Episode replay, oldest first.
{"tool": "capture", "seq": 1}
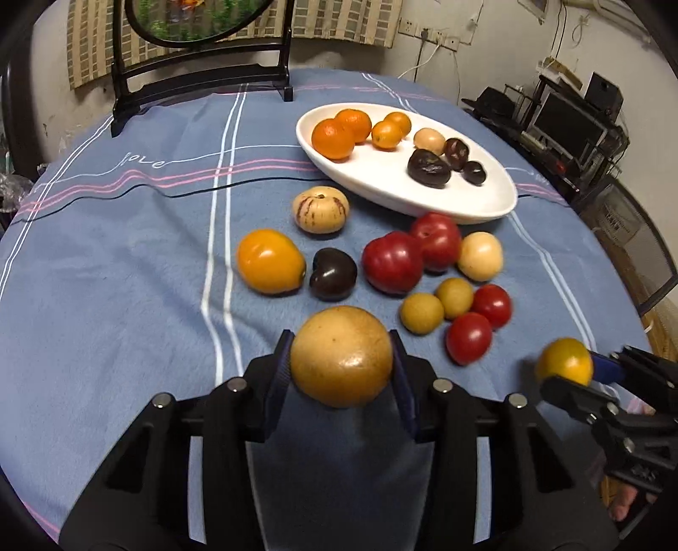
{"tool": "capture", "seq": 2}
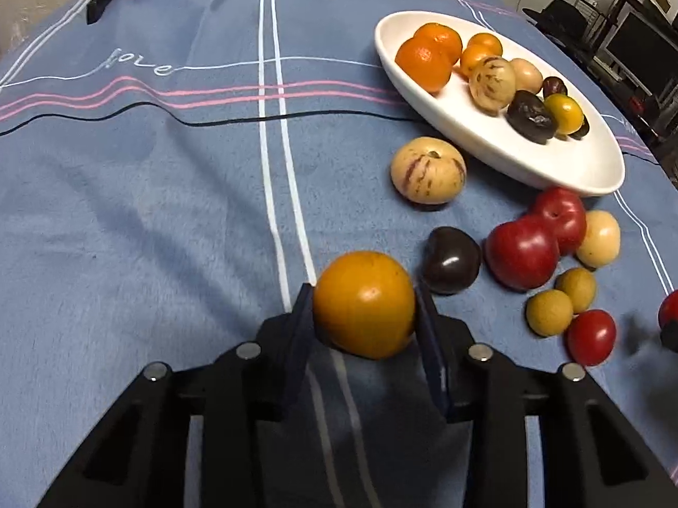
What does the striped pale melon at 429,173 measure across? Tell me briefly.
Probably around 0.040 meters.
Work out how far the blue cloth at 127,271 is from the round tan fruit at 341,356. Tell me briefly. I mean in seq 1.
About 0.163 meters apart.
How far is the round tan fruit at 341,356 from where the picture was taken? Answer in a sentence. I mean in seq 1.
The depth is 0.095 meters.
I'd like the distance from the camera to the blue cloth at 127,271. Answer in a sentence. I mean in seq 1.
Its depth is about 0.142 meters.
